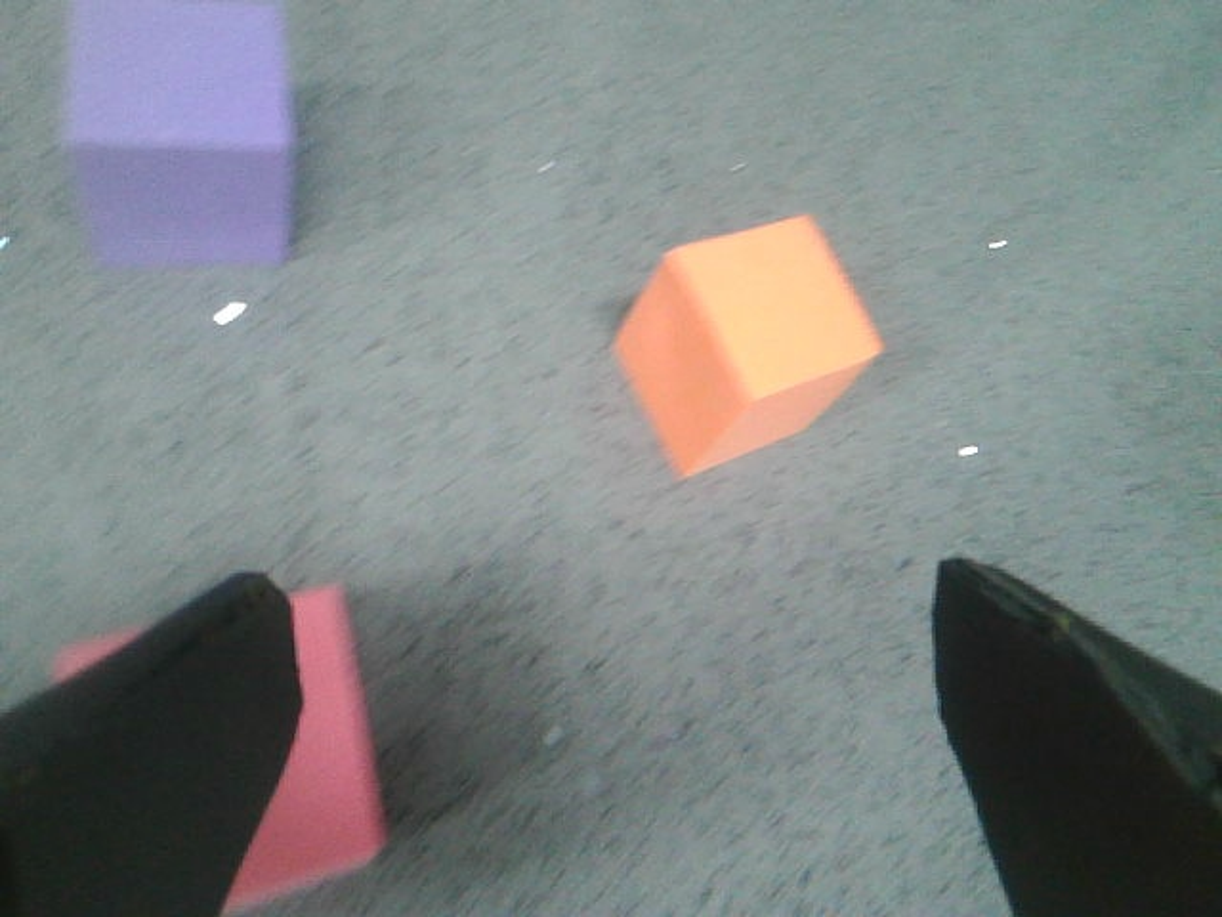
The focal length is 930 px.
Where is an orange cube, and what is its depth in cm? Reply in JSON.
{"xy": [749, 333], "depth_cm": 30.2}
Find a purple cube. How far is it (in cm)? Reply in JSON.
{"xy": [180, 132], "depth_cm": 27.4}
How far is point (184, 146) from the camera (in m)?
0.274
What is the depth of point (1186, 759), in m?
0.066
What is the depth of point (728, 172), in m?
0.422
